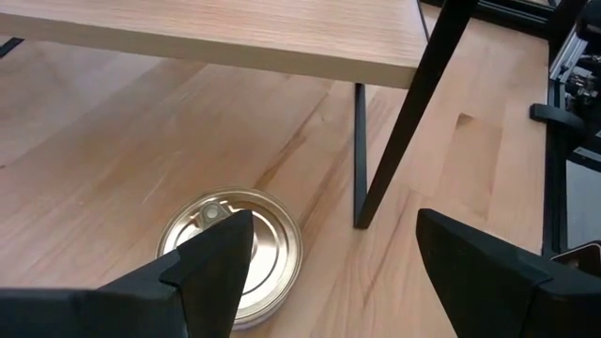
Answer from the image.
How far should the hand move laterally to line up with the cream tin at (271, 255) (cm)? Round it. 3 cm left.
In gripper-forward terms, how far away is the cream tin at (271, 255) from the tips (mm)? About 63 mm.
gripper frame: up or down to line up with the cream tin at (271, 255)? Down.
